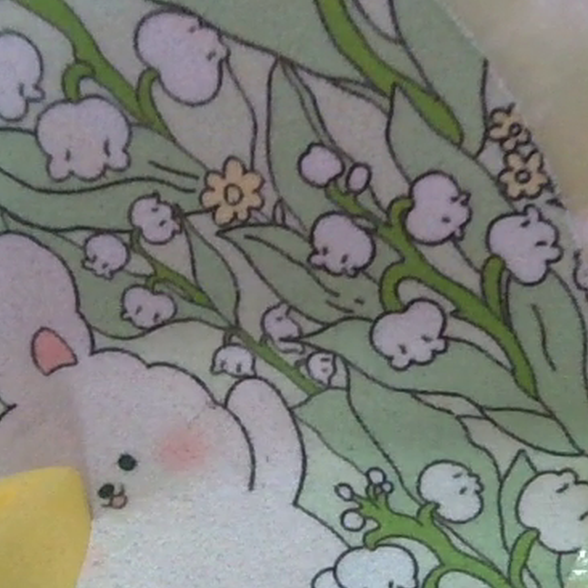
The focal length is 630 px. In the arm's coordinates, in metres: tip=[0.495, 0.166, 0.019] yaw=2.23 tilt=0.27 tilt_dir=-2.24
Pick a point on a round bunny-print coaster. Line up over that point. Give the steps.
Round bunny-print coaster: at (190, 219)
Spot straight below the gripper: (341, 481)
Error right in the picture: about -0.021 m
Error up in the picture: about 0.040 m
Picture right, in the arm's axes = (cos(yaw), sin(yaw)) = (cos(2.23), sin(2.23)) = (-0.612, 0.790)
Picture up, in the arm's axes = (-sin(yaw), cos(yaw)) = (-0.790, -0.612)
Move = error right * picture right + error up * picture up = -0.021 * (-0.612, 0.790) + 0.040 * (-0.790, -0.612) = (-0.019, -0.041) m
New position = tip + move = (0.495, 0.166) + (-0.019, -0.041) = (0.476, 0.125) m
Length of the move = sqrt((-0.019)^2 + (-0.041)^2) = 0.045 m
Lined up to begin with (within 0.02 m)? 0.045 >= 0.02, so no
